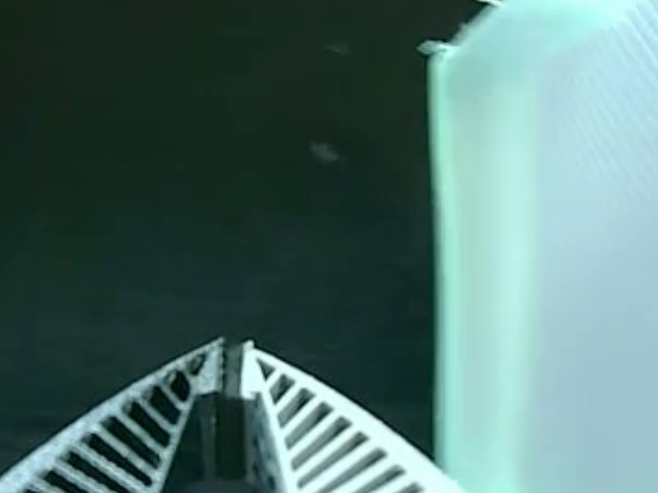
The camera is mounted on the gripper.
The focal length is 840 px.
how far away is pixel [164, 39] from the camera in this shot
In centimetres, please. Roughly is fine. Roughly 28 centimetres
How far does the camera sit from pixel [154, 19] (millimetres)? Roughly 288 millimetres
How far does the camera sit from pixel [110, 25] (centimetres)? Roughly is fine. Roughly 29 centimetres
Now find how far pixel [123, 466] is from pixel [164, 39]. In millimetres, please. Roughly 206 millimetres
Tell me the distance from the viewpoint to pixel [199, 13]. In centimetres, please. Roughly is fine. Roughly 29 centimetres
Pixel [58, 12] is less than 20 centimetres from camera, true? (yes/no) No
